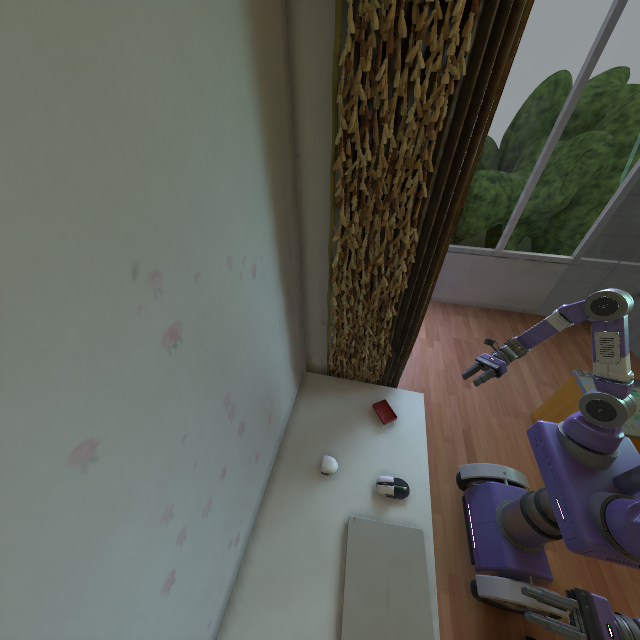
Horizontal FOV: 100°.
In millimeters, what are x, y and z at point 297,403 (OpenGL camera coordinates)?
(-106, -392, -1264)

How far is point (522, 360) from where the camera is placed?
2409mm

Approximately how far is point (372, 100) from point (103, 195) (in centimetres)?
63.7

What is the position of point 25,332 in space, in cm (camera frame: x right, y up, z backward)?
(-24.4, -1.0, -22.3)

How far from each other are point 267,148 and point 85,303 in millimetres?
518

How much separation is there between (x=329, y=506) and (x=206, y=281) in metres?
0.918

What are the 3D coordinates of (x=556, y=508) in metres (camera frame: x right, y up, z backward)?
(0.744, -0.593, -0.847)

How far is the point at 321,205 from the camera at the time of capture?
862 mm

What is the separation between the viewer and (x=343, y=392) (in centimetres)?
130.8

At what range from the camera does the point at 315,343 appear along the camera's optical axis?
4.290ft

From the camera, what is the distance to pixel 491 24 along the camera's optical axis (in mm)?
510

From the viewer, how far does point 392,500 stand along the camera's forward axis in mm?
976

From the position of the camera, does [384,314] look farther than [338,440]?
No

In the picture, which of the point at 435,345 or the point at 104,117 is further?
the point at 435,345

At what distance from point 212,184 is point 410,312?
2.639 ft

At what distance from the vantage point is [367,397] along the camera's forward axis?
1.287 meters

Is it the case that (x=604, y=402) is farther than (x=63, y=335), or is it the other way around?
(x=604, y=402)

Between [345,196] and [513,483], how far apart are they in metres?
1.652

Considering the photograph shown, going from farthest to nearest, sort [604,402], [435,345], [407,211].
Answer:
[435,345] → [604,402] → [407,211]

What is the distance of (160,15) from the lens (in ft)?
0.985

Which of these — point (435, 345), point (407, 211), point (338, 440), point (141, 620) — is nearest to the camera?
point (141, 620)

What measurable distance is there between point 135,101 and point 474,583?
1.921 meters

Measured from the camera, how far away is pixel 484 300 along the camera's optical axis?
114.23 inches
